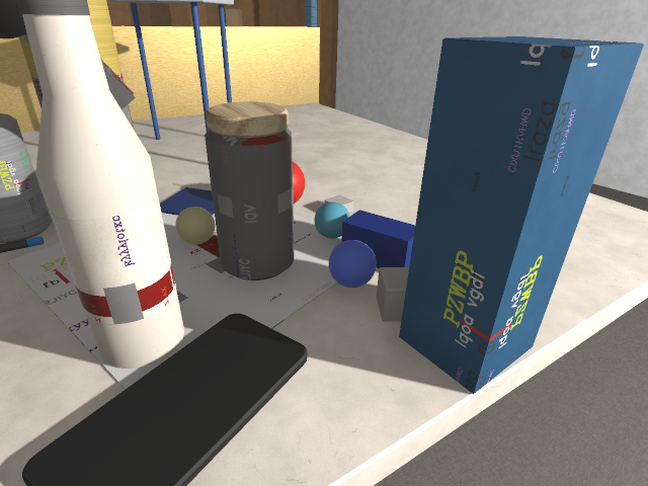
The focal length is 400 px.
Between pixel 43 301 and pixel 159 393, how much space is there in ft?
0.56

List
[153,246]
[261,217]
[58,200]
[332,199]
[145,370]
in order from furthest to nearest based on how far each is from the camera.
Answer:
[332,199]
[261,217]
[145,370]
[153,246]
[58,200]

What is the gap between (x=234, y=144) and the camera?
1.010 ft

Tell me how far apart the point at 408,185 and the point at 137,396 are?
45.8 centimetres

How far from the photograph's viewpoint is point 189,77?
935 millimetres

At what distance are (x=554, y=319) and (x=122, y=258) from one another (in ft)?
1.09

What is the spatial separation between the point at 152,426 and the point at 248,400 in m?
0.06

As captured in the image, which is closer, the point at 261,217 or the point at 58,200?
the point at 58,200

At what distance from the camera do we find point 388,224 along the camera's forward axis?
1.300ft

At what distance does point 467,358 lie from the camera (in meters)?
0.26

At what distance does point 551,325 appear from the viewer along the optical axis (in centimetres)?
33.1

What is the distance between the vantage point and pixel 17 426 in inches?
9.51

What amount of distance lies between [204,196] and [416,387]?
379mm

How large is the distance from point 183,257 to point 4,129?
20.9 cm

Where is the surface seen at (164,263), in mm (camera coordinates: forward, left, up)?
(269, 106, -14)

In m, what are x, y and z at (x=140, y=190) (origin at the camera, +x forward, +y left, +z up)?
(0.236, 0.107, 0.030)

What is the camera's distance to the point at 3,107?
779mm

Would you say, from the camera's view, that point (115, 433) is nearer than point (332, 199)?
Yes

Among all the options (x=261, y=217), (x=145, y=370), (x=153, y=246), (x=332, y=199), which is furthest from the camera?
(x=332, y=199)

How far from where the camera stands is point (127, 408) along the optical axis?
0.24 metres

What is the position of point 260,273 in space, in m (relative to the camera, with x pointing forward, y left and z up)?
(0.366, 0.057, -0.028)

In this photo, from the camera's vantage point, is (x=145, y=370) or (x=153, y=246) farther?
(x=145, y=370)

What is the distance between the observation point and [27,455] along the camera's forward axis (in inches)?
8.92
